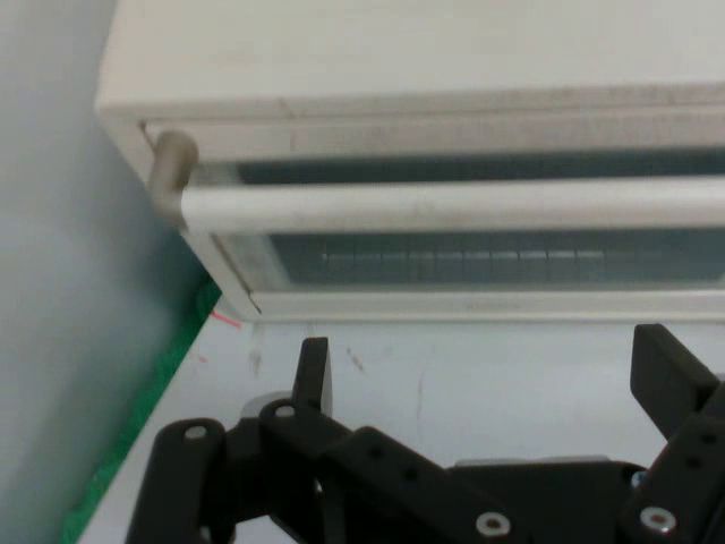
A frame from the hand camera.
The range from the camera to the handle at 454,206 is 33.0 centimeters.
The range from the camera to the point at 209,66 is 35.7 centimeters.
The range from the camera to the point at 528,103 is 33.6 centimeters.
The range from the camera to the point at 522,137 is 35.6 centimeters.
The range from the camera to the point at 321,19 is 36.2 centimeters.
The range from the camera to the point at 378,227 is 34.5 centimeters.
